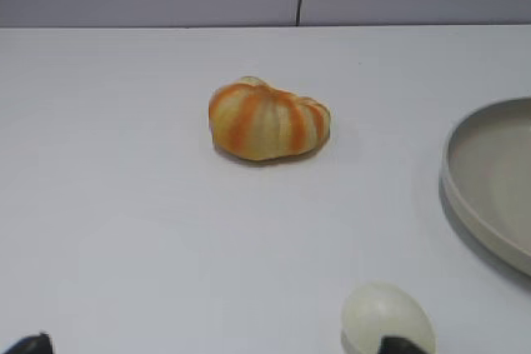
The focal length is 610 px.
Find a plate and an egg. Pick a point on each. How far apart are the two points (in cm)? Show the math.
Plate: pixel (512, 238), depth ≈ 45.5 cm
Egg: pixel (384, 317), depth ≈ 37.0 cm
Gap in the image plane ≈ 12.7 cm
Depth gap = 45.5 - 37.0 = 8.5 cm
Distance = √(gap in the image plane² + depth gap²) = √(12.7² + 8.5²) = 15.3 cm
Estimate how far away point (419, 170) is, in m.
0.505
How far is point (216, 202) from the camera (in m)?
0.493
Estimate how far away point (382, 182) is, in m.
0.497
